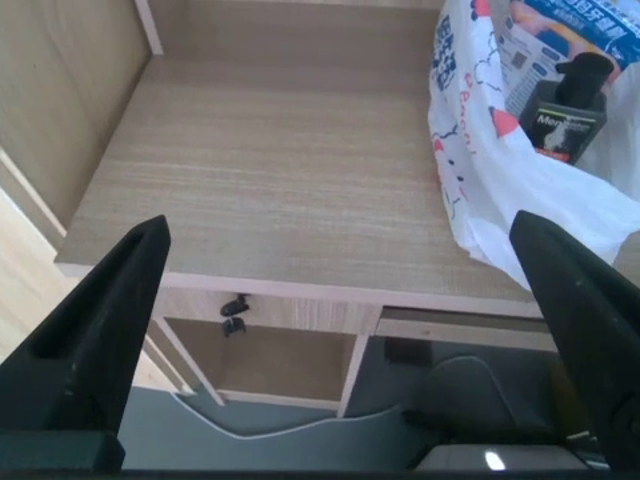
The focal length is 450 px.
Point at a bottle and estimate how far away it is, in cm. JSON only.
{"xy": [562, 119], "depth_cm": 38.6}
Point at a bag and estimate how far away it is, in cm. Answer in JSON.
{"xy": [610, 195], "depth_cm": 29.3}
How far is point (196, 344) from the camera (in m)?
0.75
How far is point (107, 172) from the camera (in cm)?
46.8
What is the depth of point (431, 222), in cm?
43.1
